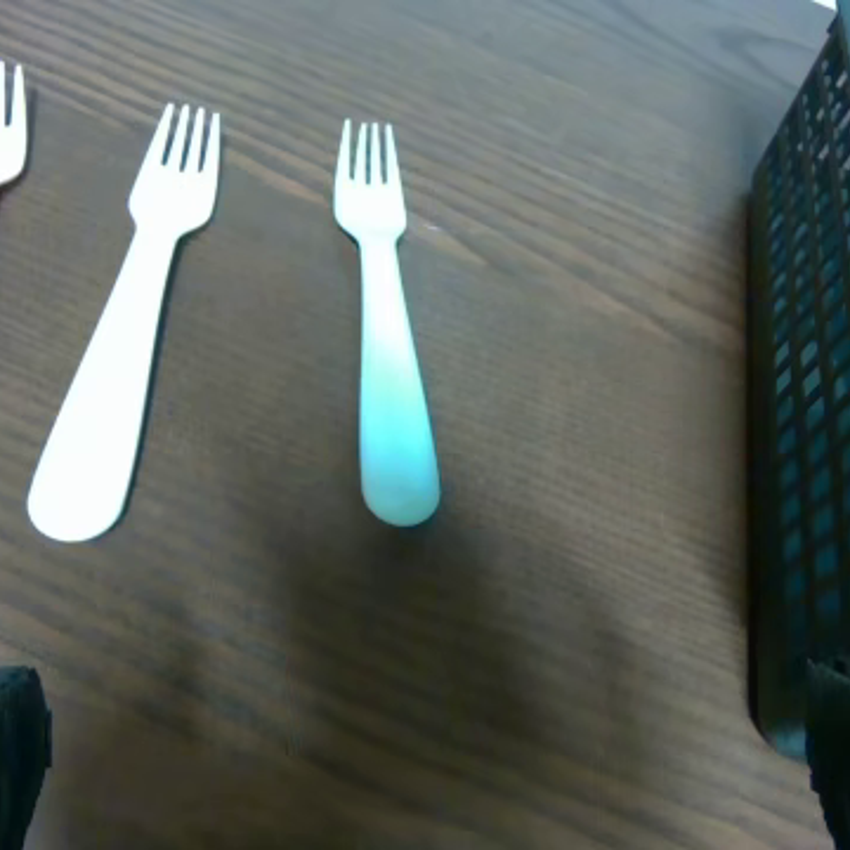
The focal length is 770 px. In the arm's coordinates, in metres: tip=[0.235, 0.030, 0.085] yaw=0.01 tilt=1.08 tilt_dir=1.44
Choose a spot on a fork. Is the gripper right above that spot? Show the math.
Fork: at (83, 480)
Going straight down, the gripper lands at: (325, 813)
Offset right in the image ≈ -0.070 m
Offset up in the image ≈ 0.074 m
Image right, in the arm's axes = (cos(yaw), sin(yaw)) = (cos(0.01), sin(0.01)) = (1.000, 0.010)
Image up, in the arm's axes = (-sin(yaw), cos(yaw)) = (-0.010, 1.000)
Move = offset right × image right + offset up × image up = -0.070 × (1.000, 0.010) + 0.074 × (-0.010, 1.000) = (-0.071, 0.073) m
New position = tip + move = (0.235, 0.030) + (-0.071, 0.073) = (0.164, 0.103) m
Distance to move = √((-0.071)² + 0.073²) = 0.102 m
Lined up (within 0.02 m)? 0.102 ≥ 0.02, so no
